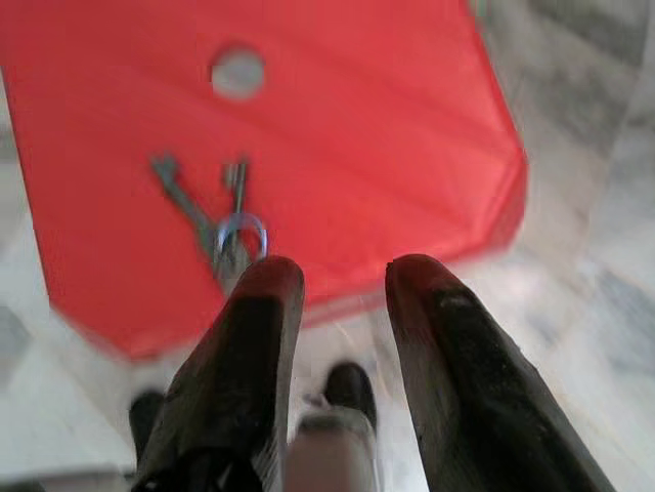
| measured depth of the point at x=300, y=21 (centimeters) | 23.0 |
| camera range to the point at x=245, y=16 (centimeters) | 23.3 |
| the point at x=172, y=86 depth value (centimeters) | 23.1 |
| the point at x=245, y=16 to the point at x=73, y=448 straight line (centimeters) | 70.8 |
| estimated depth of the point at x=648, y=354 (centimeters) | 61.9 |
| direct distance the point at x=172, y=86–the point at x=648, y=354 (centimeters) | 73.7 |
